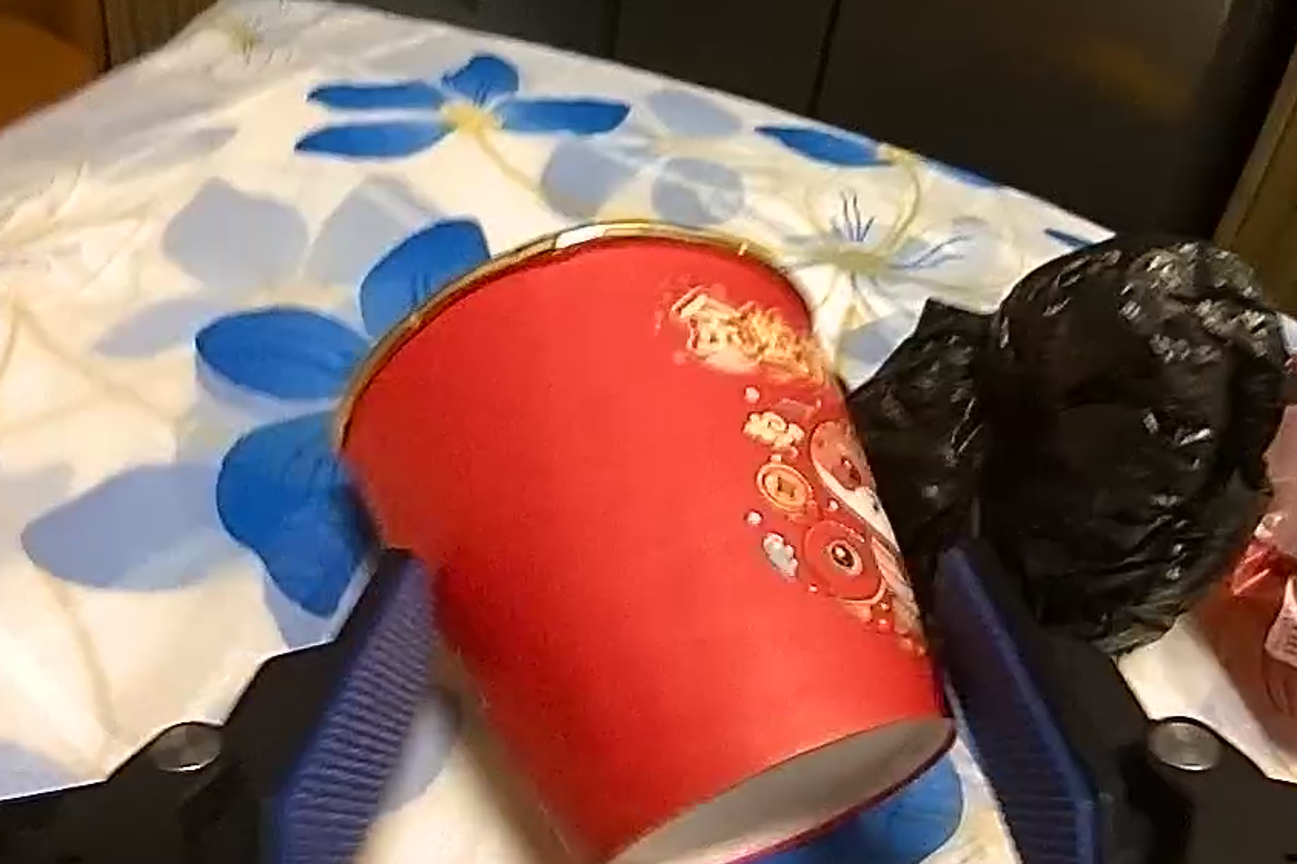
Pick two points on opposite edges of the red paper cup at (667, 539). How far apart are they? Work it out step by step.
True size ≈ 5.8 cm
Edges: (451, 643), (858, 448)
Size in the image = √((858 − 451)² + (643 − 448)²) = 451 px
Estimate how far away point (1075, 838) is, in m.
0.07
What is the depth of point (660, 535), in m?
0.10
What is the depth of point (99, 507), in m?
0.15
